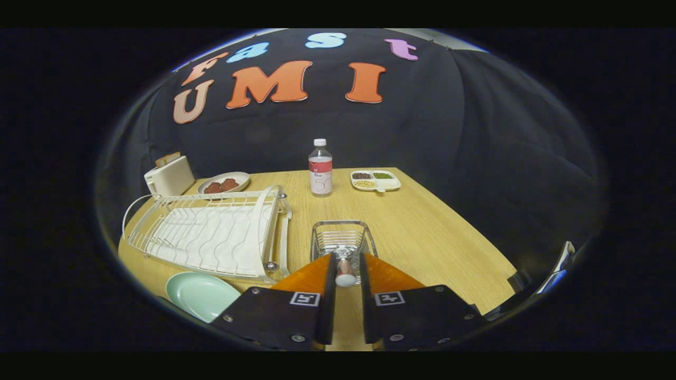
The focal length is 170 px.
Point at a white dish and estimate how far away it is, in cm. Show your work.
Location: (388, 183)
Edges: (350, 181), (399, 181)
Size in the image = 399 - 350 = 49 px
Physical size ~ 15.8 cm
Distance = focal length * physical size / size in the image = 170 * 15.8 / 49 = 54.8 cm
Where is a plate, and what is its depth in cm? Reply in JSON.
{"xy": [217, 296], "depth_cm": 16.0}
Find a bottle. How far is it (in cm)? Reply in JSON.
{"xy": [320, 160], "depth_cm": 41.0}
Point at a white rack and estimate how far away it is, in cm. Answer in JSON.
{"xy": [205, 231], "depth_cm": 30.1}
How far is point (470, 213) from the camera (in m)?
0.687
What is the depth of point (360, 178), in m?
0.566
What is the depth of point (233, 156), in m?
0.646
